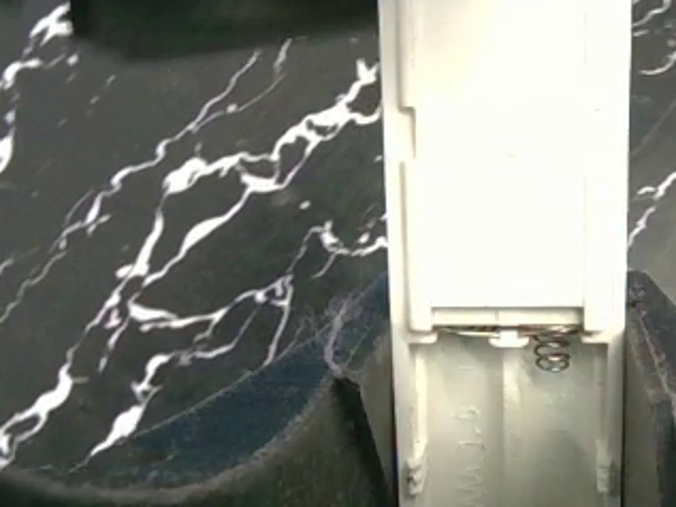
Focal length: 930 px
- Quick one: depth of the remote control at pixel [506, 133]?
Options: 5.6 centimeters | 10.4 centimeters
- 10.4 centimeters
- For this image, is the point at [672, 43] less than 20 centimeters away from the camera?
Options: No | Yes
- No
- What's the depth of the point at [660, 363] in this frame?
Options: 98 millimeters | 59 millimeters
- 98 millimeters
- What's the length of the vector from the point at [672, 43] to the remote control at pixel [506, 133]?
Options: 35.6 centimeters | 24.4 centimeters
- 35.6 centimeters
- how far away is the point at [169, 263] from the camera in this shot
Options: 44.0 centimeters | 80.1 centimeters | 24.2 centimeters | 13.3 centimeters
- 44.0 centimeters
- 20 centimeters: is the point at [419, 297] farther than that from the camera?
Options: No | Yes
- No
